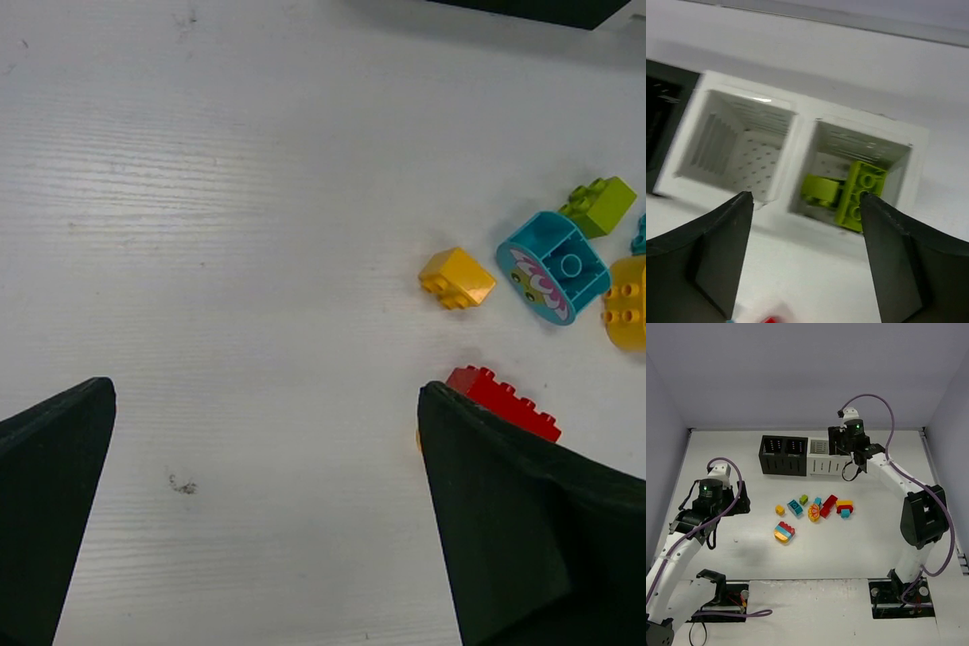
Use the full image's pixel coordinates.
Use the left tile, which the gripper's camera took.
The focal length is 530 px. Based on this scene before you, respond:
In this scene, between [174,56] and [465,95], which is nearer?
[174,56]

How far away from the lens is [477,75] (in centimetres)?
34.2

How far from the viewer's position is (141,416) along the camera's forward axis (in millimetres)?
292

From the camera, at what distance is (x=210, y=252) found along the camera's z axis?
0.994 ft

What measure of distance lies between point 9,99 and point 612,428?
0.421 m

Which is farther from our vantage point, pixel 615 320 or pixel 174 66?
pixel 615 320

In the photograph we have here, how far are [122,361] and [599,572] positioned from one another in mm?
269

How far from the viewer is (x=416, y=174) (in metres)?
0.332

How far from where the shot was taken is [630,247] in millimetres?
363

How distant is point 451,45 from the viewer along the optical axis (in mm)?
339

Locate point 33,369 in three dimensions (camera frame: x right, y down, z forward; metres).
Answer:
(-0.161, 0.026, 0.280)

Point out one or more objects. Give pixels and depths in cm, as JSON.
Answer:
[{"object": "table", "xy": [193, 188], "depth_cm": 30.2}]

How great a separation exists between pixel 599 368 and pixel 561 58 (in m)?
0.204

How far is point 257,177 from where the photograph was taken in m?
0.310

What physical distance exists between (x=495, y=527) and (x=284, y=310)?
0.744 ft

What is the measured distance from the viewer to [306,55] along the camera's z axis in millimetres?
318

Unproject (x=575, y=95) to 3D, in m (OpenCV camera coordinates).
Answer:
(0.164, -0.149, 0.357)
